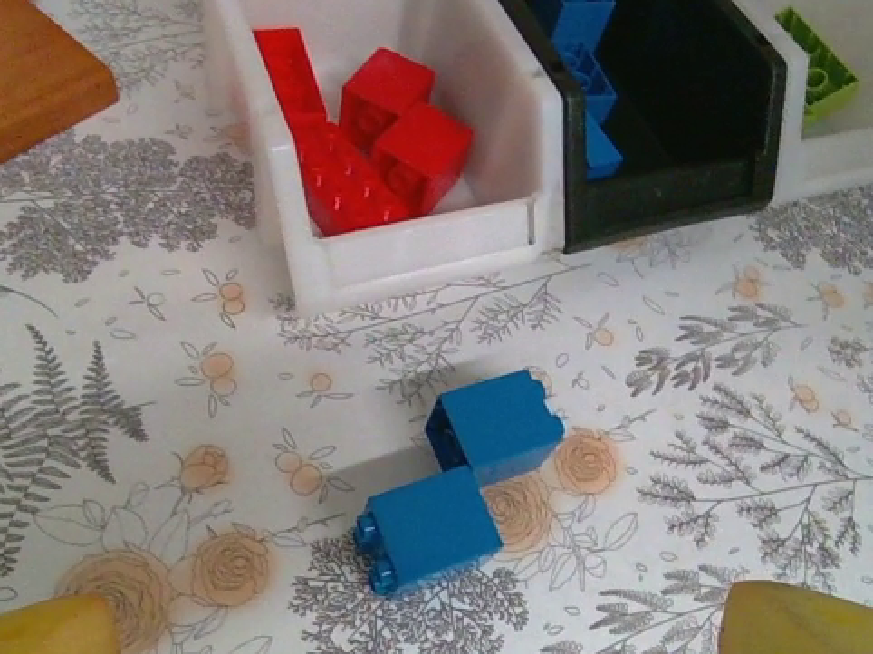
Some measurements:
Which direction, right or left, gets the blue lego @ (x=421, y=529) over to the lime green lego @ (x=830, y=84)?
right
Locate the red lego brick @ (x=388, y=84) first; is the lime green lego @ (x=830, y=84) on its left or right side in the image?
right
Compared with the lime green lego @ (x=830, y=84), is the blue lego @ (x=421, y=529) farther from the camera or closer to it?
closer
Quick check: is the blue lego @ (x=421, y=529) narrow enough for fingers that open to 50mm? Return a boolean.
true
